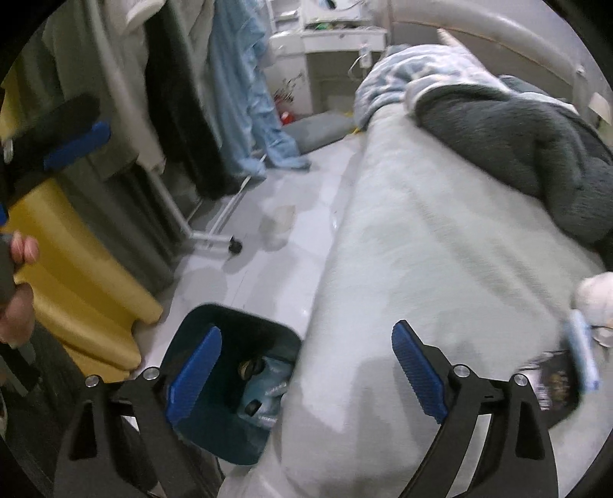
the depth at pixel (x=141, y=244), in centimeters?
~59.8 centimeters
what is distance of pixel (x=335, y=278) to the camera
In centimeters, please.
~21.2 centimeters
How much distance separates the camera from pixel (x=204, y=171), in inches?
~18.4 inches
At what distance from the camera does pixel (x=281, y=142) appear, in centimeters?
~110.6 centimeters
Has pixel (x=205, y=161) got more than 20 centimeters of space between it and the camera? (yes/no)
yes
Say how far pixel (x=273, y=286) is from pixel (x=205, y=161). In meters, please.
~0.408 meters
